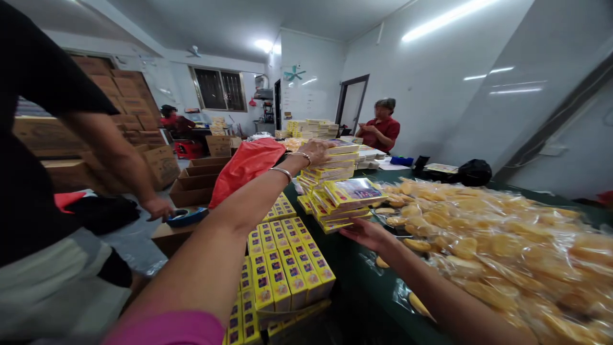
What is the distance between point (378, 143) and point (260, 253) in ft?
5.43

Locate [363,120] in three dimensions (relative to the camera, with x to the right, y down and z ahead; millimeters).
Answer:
(1109, -1301, 2840)

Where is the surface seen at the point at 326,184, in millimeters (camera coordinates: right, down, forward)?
(61, 43, 417)

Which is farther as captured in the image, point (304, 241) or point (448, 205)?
point (448, 205)

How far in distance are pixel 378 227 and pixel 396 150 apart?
72.40 inches

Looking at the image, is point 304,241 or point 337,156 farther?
point 337,156

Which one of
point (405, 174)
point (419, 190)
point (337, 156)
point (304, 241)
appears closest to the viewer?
point (304, 241)

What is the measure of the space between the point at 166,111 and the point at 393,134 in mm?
3374

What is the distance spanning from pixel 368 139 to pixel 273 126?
2825 mm

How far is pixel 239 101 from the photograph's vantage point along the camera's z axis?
4415mm

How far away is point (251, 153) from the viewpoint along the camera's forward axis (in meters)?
0.93

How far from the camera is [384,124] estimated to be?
157.4 cm

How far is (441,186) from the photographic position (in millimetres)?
575

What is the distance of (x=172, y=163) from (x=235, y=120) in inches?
131.04

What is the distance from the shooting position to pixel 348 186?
40.9 centimetres

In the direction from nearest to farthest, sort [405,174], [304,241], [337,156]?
[304,241] → [337,156] → [405,174]

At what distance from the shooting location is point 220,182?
2.677 ft

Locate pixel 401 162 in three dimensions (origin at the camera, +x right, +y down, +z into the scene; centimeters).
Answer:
(72.7, -10.5, 112.1)

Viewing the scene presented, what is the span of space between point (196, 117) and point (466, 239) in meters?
5.34

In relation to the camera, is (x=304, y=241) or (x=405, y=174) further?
(x=405, y=174)

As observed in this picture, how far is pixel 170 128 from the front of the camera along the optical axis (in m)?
2.63

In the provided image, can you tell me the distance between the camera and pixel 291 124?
178.9cm

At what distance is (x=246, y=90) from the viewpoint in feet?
13.52
